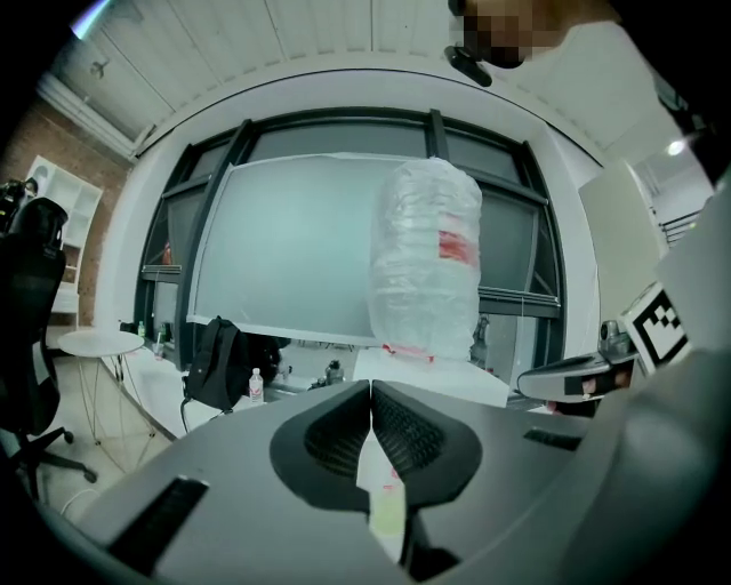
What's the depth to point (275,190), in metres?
Roughly 0.984 m.
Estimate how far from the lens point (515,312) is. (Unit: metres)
It's roughly 0.799 m from the lens.
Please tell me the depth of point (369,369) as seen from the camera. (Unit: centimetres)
Close to 33.1 cm.
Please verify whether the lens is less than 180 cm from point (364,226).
yes
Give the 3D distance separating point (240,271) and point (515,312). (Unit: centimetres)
I get 166.3 cm.
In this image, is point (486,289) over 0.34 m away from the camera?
yes
